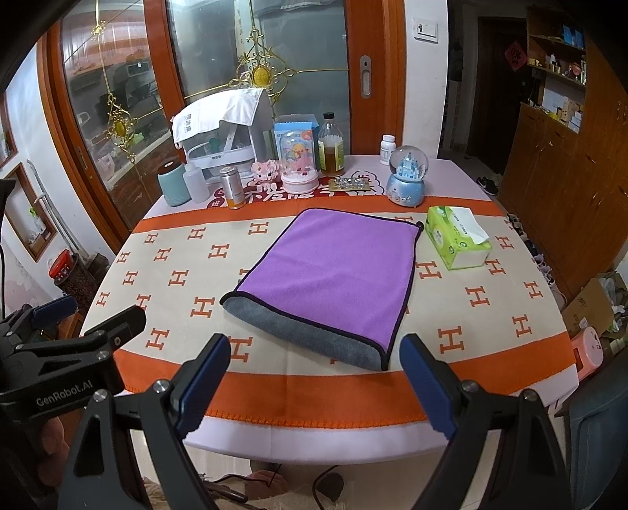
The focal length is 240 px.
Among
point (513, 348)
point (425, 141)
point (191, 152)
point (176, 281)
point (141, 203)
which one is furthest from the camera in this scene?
point (141, 203)

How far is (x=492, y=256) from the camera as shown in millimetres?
444

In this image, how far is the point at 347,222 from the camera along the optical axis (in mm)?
535

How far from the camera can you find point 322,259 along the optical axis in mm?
465

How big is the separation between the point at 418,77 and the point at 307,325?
85.4cm

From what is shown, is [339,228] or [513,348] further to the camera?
[339,228]

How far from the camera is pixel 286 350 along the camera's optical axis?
0.356m

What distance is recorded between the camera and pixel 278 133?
638 mm

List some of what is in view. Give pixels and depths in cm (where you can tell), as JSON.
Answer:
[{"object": "metal can", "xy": [232, 187], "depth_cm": 58.1}, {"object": "teal canister", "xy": [172, 184], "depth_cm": 62.8}, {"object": "bottle", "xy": [332, 149], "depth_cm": 62.8}, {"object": "snow globe", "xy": [406, 180], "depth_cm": 52.6}, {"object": "wooden cabinet", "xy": [569, 164]}, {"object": "green tissue pack", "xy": [455, 235], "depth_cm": 40.7}]

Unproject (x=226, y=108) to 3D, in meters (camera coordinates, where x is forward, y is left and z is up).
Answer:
(0.545, 0.256, 0.464)

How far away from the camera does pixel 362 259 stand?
45.8 cm

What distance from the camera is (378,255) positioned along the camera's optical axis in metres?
0.459

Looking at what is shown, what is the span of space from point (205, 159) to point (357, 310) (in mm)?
656

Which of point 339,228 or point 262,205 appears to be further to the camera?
point 262,205

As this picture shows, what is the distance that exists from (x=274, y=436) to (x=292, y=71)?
95.9 cm

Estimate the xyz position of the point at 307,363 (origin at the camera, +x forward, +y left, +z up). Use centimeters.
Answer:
(34.0, 1.0, -14.0)

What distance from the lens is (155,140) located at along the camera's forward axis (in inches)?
30.86

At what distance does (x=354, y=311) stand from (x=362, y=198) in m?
0.345
